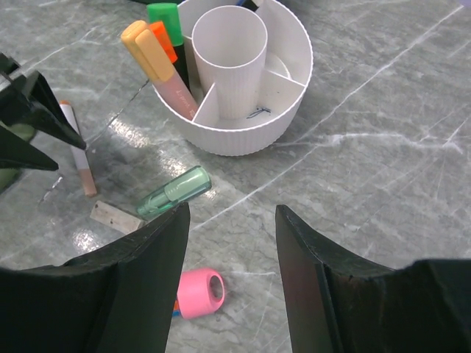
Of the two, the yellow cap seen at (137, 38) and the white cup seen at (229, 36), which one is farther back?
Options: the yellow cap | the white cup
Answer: the white cup
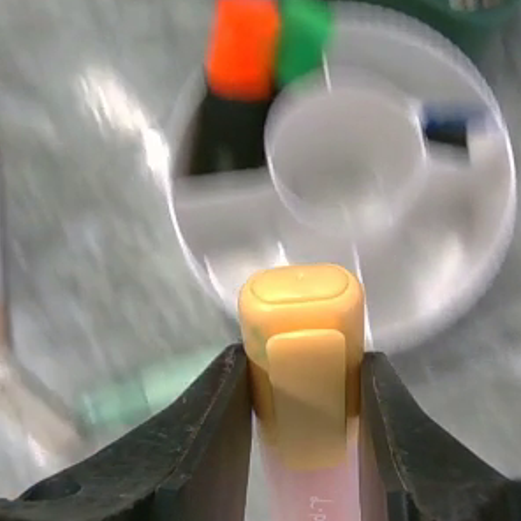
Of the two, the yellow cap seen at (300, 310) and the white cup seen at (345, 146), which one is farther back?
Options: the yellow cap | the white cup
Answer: the white cup
